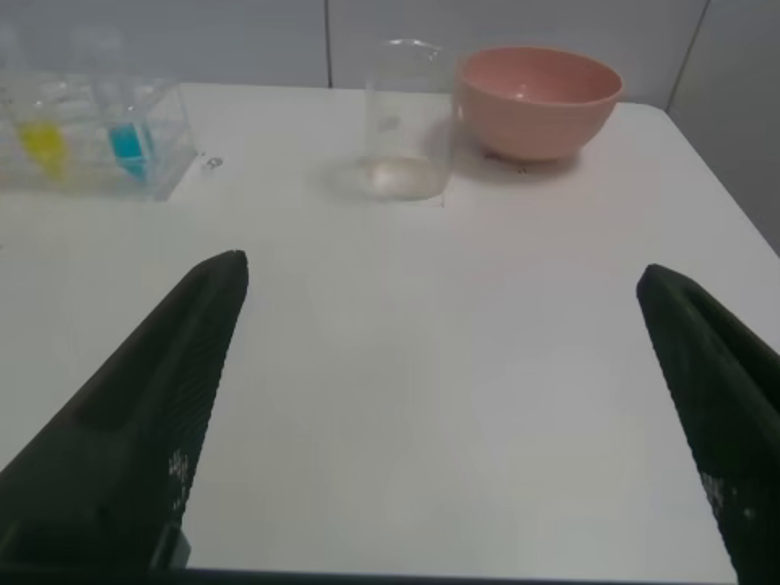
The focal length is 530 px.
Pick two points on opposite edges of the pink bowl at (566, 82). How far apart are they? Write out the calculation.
Physical size ~ 12.8 cm
Opposite edges: (459, 104), (615, 104)
Size in pixels = 615 - 459 = 156 px
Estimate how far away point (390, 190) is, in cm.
44.9
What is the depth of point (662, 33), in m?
0.57
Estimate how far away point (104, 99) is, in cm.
39.0
